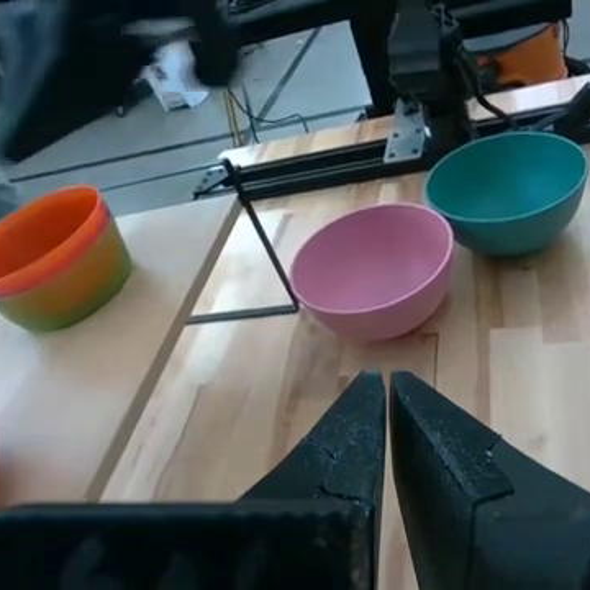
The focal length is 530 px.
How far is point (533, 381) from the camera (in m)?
0.413
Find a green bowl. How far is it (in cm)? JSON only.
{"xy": [505, 186], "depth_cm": 56.2}
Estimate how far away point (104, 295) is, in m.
0.399
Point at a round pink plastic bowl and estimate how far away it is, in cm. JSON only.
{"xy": [371, 264], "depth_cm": 53.3}
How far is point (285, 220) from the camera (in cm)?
70.2
